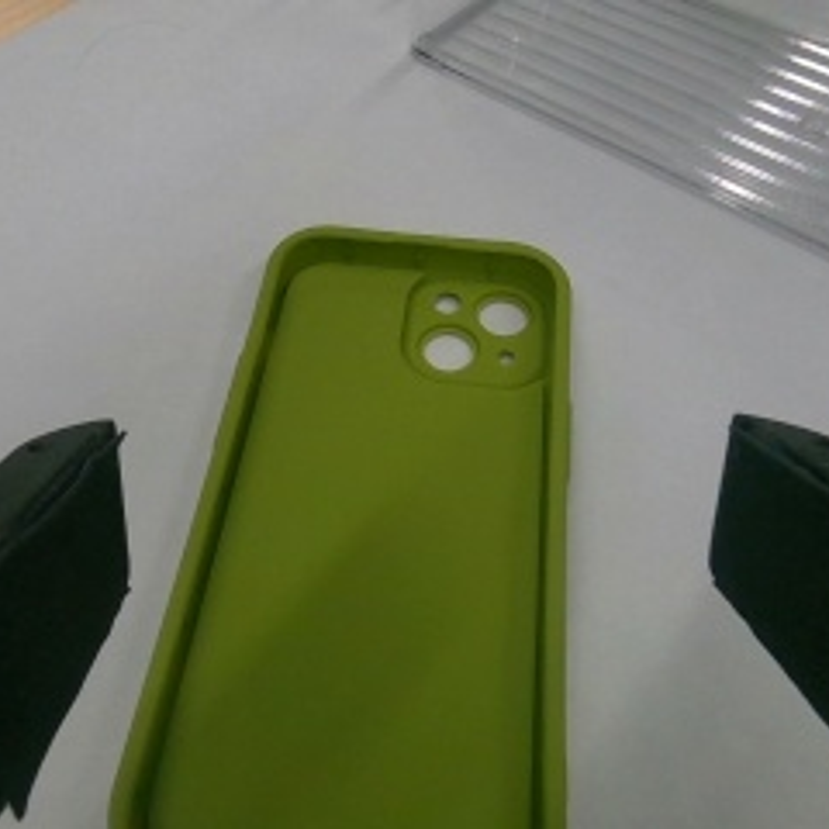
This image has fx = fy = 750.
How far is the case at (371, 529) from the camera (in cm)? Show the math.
Real size ≈ 7.7 cm
Endpoints: (194, 528), (564, 531)
Apparent size = √((564 − 194)² + (531 − 528)²) = 370 px
Depth = focal length × real size / apparent size = 750 × 7.7 / 370 = 15.6 cm
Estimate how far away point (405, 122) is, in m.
0.239
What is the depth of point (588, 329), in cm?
19.1
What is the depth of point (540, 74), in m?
0.248
